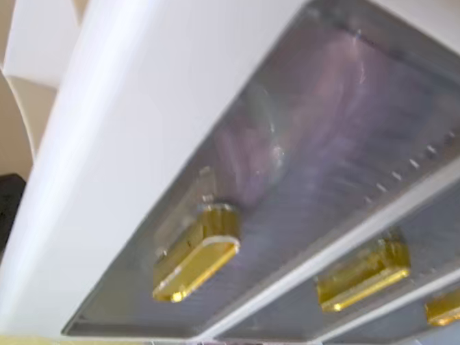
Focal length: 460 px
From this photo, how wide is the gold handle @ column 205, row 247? 0.015 metres.
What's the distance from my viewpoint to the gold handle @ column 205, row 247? 0.137 metres.
